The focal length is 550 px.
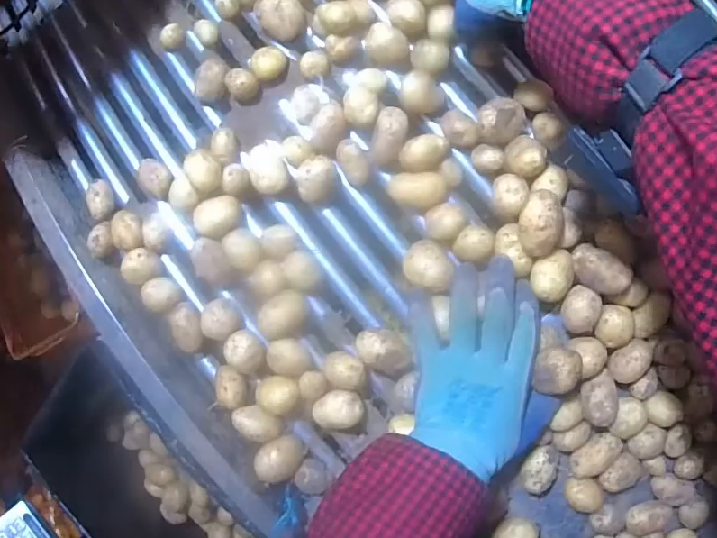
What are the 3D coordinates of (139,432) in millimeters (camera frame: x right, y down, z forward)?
(-345, 254, 786)

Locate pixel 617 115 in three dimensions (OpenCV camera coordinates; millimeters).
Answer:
(145, -87, 280)

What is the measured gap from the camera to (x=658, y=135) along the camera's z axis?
248 mm

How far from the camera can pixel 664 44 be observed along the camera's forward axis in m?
0.24

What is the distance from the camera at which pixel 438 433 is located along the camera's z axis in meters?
0.40

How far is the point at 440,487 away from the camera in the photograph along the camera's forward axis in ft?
1.18

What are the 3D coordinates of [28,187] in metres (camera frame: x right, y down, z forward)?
(-0.335, -0.071, 0.480)

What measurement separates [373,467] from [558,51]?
0.30 m

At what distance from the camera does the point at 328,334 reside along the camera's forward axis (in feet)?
1.63

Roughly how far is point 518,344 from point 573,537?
9.28 inches

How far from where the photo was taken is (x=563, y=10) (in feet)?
0.90

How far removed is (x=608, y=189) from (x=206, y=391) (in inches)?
15.83

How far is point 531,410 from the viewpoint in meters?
0.43

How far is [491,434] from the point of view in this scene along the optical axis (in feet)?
1.31

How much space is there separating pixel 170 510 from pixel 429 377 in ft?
1.91

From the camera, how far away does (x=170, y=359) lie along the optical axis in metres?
0.51
